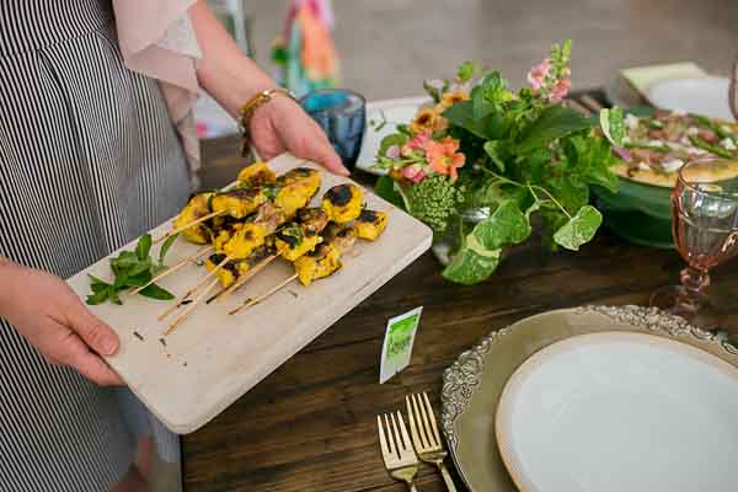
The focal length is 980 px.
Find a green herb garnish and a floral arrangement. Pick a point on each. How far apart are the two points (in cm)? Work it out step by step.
Green herb garnish: at (132, 273), depth ≈ 110.7 cm
Floral arrangement: at (501, 164), depth ≈ 121.0 cm
Offset across the image ≈ 45.2 cm
Depth offset = 121.0 - 110.7 = 10.3 cm
Distance = sqrt(offset across the image^2 + depth offset^2) = sqrt(45.2^2 + 10.3^2) = 46.4 cm
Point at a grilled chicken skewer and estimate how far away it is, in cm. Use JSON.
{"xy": [314, 262], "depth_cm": 112.0}
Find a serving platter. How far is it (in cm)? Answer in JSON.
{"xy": [250, 333], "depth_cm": 106.9}
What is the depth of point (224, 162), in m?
1.609
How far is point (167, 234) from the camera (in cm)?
118.2
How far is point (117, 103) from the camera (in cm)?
130.7
